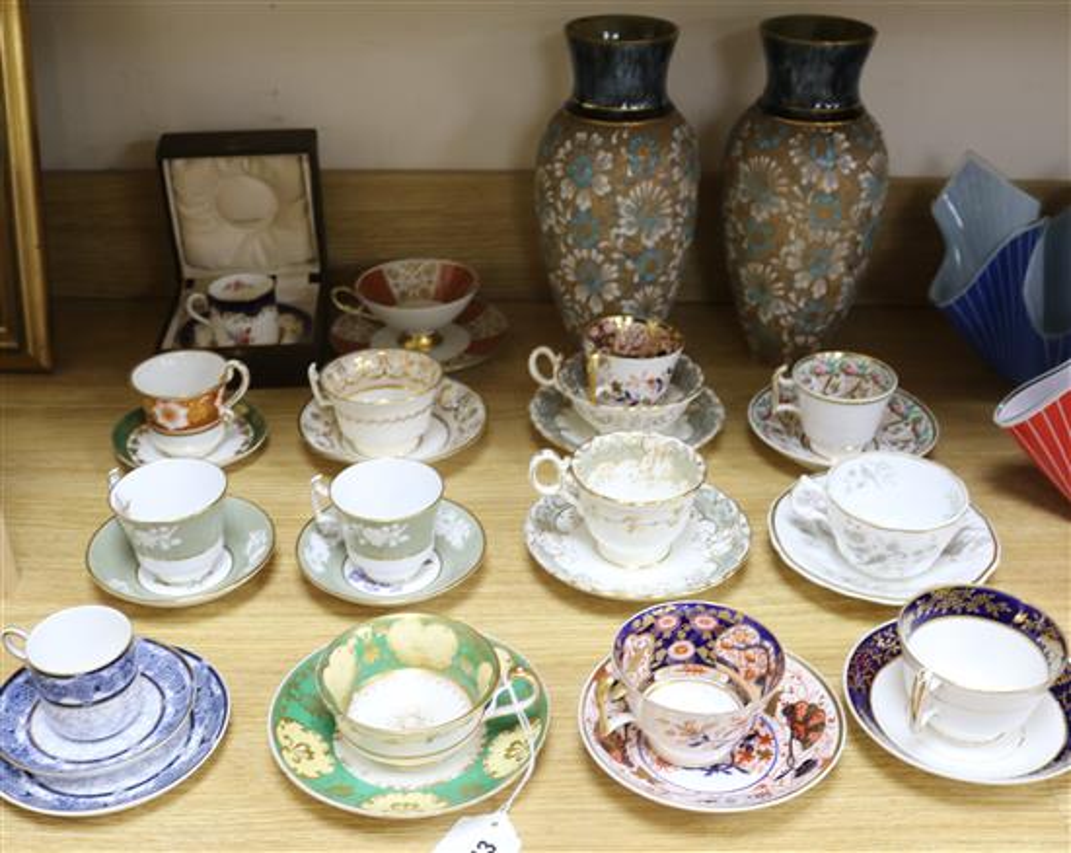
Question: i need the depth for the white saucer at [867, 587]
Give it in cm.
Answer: 115.2 centimeters.

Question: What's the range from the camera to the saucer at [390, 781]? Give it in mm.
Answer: 1030 millimeters.

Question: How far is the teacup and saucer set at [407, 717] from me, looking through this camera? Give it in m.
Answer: 1.076 meters.

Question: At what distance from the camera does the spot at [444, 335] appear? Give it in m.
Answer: 1.426 meters.

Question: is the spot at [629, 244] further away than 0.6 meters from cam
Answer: Yes.

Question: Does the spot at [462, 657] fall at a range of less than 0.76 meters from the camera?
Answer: No.

